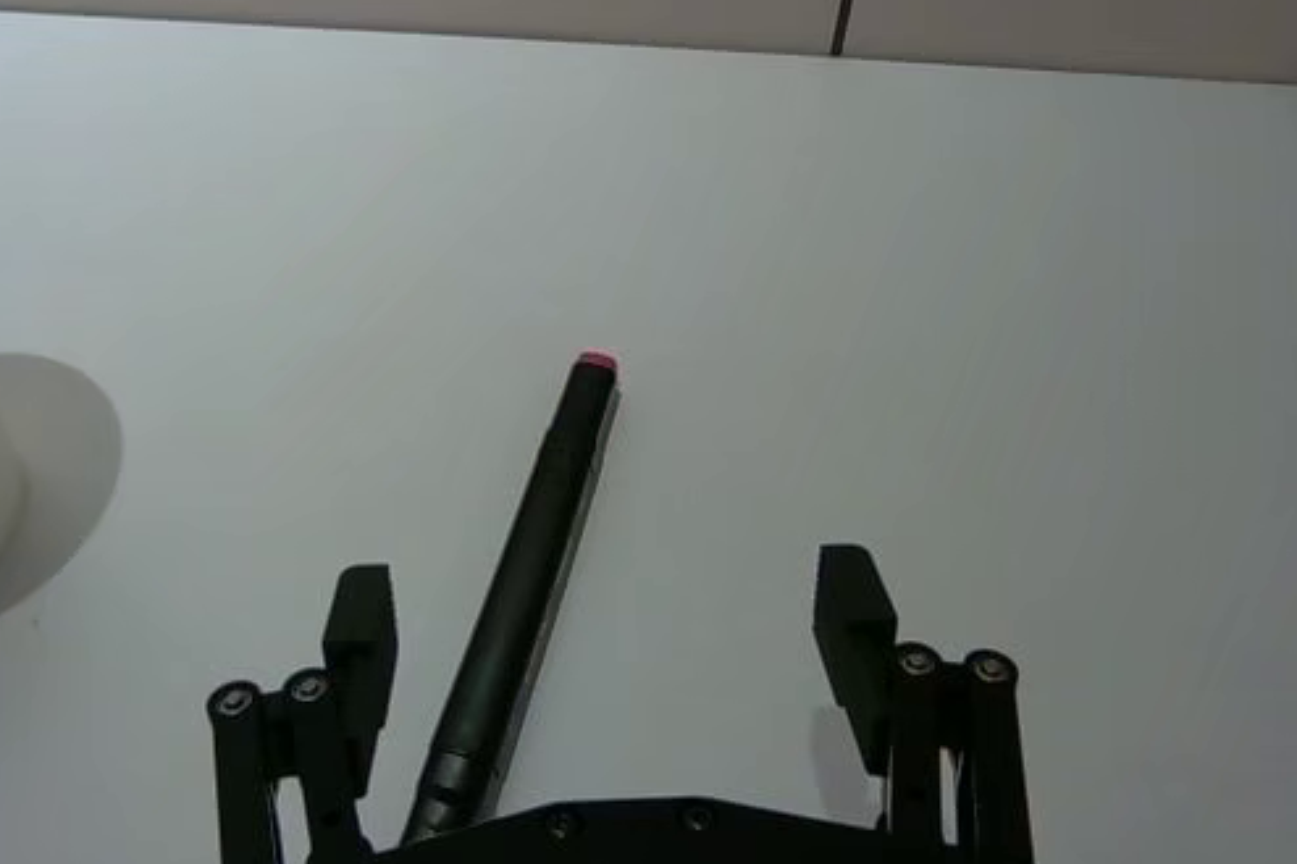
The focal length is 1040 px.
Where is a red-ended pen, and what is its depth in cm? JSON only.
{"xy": [479, 723], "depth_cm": 23.4}
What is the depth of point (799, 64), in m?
0.428
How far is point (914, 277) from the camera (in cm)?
35.9
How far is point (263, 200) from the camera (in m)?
0.372
